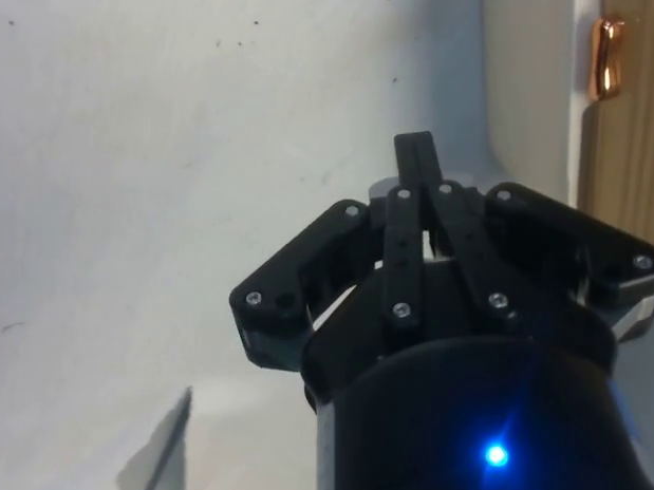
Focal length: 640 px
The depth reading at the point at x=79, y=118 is 41.3 cm.
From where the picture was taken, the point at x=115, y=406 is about 54.0 cm away.
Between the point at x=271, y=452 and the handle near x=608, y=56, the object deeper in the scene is the point at x=271, y=452.
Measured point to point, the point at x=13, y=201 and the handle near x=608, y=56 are 36.7 cm apart.
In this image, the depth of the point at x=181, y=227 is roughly 47.3 cm.
